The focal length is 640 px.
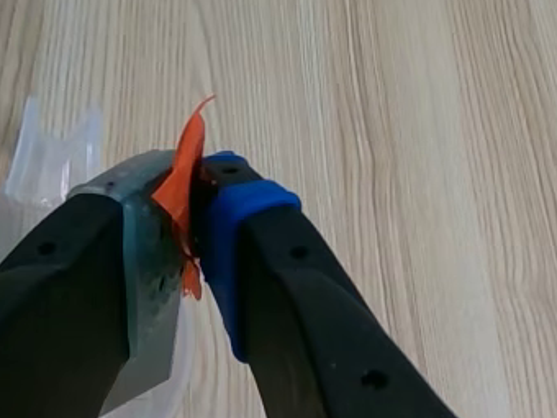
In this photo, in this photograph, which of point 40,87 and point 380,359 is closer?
point 380,359

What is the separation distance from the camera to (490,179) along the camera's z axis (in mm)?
389

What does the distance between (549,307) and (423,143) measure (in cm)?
11.8

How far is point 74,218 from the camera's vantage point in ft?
0.320

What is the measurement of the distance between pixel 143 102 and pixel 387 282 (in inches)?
6.15

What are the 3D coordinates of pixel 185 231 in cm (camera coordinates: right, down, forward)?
(-1.8, 0.4, 12.3)

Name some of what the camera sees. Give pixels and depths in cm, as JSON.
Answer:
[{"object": "orange tag", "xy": [182, 192], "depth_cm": 11.9}]

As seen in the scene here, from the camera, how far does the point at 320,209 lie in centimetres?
33.8

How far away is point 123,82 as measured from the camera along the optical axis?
12.46 inches

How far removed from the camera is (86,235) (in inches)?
3.67

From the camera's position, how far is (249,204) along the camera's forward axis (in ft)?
0.345

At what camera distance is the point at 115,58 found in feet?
1.046

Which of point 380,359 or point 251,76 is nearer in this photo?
point 380,359

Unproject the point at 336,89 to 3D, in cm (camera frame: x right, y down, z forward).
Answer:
(3.3, -6.9, 36.6)

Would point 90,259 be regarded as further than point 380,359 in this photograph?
Yes

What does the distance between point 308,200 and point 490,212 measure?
117 millimetres

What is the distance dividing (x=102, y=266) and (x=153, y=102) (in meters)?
0.234

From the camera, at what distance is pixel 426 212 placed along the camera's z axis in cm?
36.4
